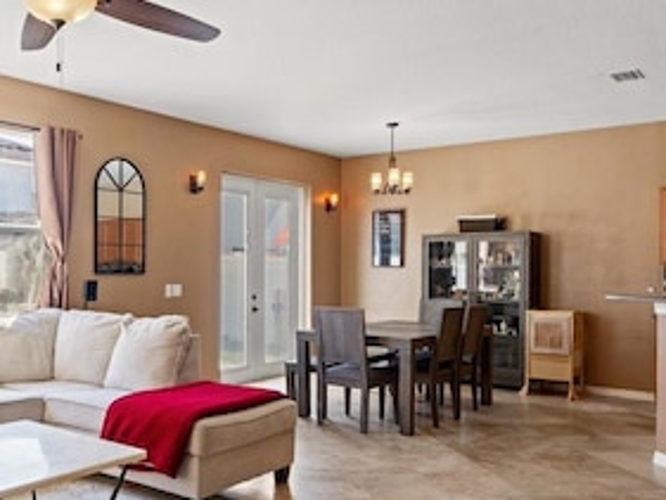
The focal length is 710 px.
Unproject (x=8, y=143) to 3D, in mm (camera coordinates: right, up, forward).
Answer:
(-2448, 812, 5024)

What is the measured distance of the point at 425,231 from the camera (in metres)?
8.52

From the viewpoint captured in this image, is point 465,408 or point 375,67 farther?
point 465,408

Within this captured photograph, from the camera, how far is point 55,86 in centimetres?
524

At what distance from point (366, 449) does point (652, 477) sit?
66.3 inches

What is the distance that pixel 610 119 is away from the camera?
7.25m

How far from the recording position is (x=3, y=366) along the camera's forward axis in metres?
4.36

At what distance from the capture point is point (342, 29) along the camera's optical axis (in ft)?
14.0

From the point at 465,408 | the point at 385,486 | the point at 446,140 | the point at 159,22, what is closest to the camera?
the point at 159,22

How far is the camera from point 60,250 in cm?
514

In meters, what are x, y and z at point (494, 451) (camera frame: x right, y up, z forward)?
(1.05, -1.38, 5.12)

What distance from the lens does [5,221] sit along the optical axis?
497 centimetres

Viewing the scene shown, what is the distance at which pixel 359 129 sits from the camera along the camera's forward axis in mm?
7289

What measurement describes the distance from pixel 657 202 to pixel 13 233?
585cm

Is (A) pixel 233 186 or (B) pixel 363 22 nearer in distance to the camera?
(B) pixel 363 22

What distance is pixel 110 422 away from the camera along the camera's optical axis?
144 inches

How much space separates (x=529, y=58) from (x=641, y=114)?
2474 mm

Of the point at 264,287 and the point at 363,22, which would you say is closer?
the point at 363,22

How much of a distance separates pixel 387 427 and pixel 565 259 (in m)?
3.13

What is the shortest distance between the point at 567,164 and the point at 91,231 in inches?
191

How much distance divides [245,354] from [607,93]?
402cm

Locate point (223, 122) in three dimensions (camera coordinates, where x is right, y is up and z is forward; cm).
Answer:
(-106, 121, 671)

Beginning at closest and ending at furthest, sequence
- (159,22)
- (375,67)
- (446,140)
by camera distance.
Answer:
(159,22) < (375,67) < (446,140)
